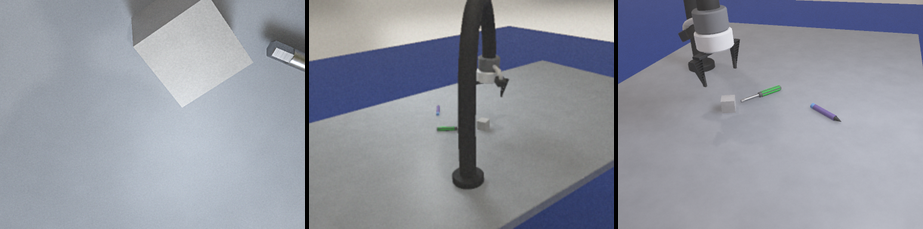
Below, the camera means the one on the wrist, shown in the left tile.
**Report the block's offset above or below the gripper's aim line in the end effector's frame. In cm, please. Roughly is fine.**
2 cm up

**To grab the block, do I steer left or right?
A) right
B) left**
A

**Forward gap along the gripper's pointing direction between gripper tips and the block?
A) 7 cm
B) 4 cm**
A

